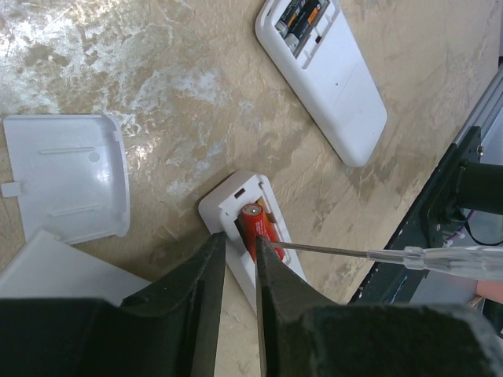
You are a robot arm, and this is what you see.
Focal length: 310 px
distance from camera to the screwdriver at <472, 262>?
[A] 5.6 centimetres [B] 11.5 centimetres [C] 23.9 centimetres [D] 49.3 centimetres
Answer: B
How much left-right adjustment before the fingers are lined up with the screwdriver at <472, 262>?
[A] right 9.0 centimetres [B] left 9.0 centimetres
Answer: A
